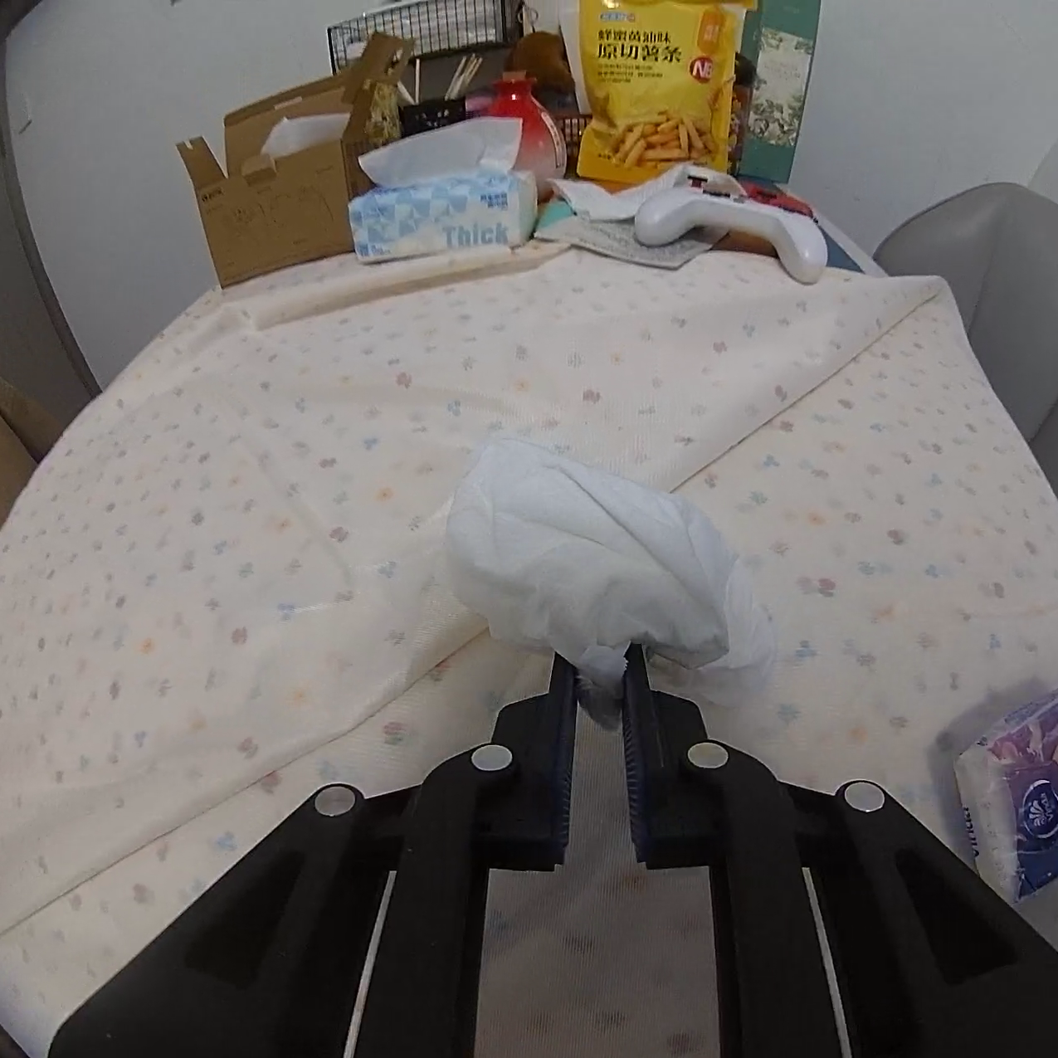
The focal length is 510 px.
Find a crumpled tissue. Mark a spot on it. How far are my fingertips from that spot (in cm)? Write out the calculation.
Where the fingertips would meet: pixel (593, 664), depth ~ 13.1 cm
Crumpled tissue: pixel (595, 564), depth ~ 11.5 cm
Ahead = object depth - fingertip depth = 11.5 - 13.1 = -1.6 cm
Right of the fingertips ~ 0.1 cm
Down from the fingertips ~ -2.7 cm
Distance = sqrt(ahead**2 + right**2 + down**2) = sqrt((-1.6)**2 + 0.1**2 + (-2.7)**2) = 3.1 cm
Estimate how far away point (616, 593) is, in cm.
11.3
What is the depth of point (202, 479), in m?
0.20
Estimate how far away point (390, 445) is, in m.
0.21
